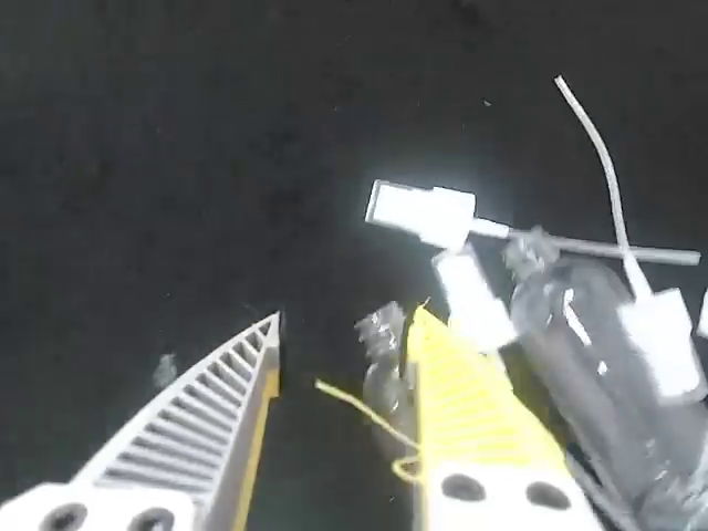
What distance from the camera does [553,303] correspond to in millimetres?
203

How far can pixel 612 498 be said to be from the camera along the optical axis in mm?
188

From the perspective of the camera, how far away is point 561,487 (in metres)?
0.079

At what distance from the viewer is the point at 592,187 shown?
0.230 m

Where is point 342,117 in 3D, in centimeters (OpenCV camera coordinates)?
(0.1, -6.5, 23.3)

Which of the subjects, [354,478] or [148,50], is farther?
[148,50]

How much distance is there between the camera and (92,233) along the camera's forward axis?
0.211 metres

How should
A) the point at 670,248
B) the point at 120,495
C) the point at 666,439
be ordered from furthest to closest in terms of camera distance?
the point at 670,248 → the point at 666,439 → the point at 120,495

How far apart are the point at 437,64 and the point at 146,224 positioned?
6.07 inches

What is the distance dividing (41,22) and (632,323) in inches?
11.71

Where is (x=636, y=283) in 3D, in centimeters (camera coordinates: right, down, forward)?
(12.7, 1.1, 21.6)

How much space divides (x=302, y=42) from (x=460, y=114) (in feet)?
0.273

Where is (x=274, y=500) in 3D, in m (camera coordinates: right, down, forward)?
(-0.024, 0.089, 0.184)

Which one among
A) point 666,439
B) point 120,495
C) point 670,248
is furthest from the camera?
point 670,248

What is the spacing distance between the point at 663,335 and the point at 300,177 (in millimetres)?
163

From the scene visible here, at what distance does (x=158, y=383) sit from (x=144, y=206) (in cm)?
7.5

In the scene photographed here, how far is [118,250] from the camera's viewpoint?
209 mm

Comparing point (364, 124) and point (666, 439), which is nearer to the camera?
point (666, 439)

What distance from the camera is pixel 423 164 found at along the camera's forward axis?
0.228 m

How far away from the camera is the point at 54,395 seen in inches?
7.51

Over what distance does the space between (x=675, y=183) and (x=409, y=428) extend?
0.168 metres

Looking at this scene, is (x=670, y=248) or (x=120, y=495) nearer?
(x=120, y=495)

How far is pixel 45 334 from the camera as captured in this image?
0.648ft
